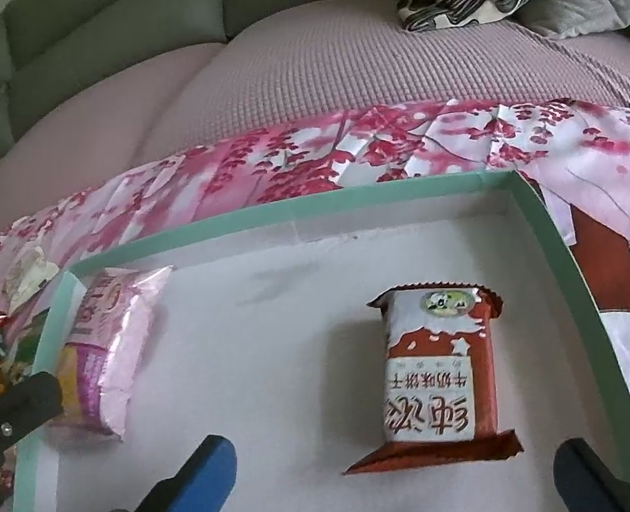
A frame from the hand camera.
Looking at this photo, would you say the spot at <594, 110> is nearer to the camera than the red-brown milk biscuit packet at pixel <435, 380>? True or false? False
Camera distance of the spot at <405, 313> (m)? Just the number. 0.141
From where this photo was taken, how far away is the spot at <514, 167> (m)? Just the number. 0.225
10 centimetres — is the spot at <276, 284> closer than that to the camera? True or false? False
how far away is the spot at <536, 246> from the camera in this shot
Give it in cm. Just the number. 16.5
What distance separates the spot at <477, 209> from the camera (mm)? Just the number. 195
